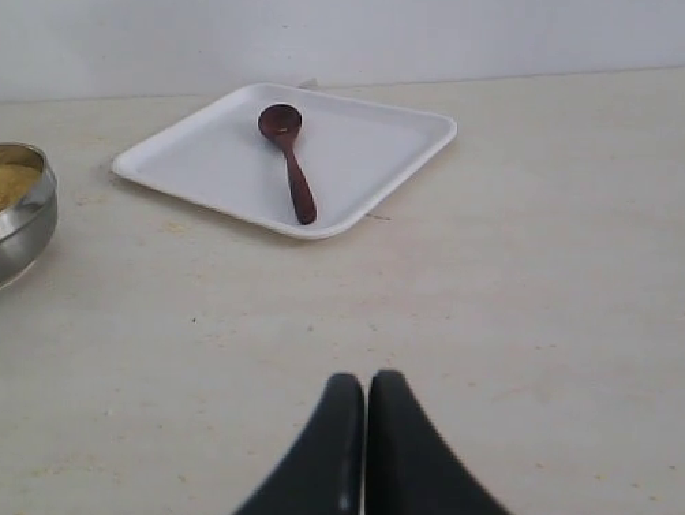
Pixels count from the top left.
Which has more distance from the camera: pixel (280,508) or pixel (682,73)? Pixel (682,73).
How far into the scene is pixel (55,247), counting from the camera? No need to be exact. Approximately 52 cm.
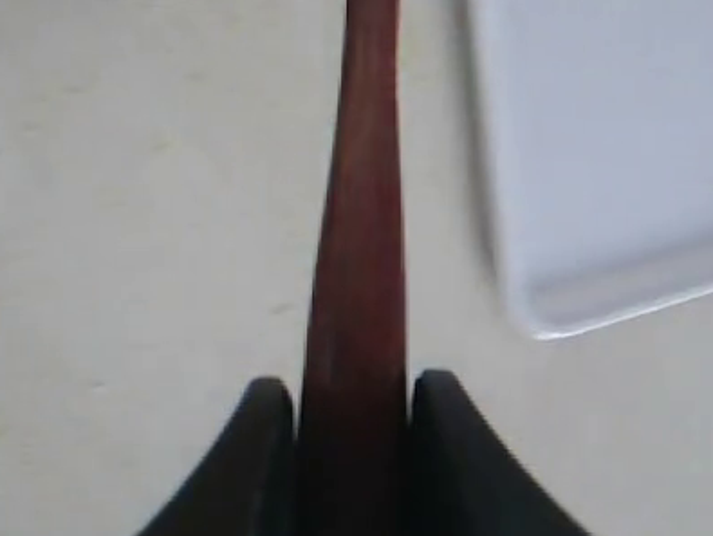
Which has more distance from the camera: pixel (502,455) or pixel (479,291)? Pixel (479,291).
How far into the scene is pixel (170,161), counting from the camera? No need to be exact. Approximately 34 cm.
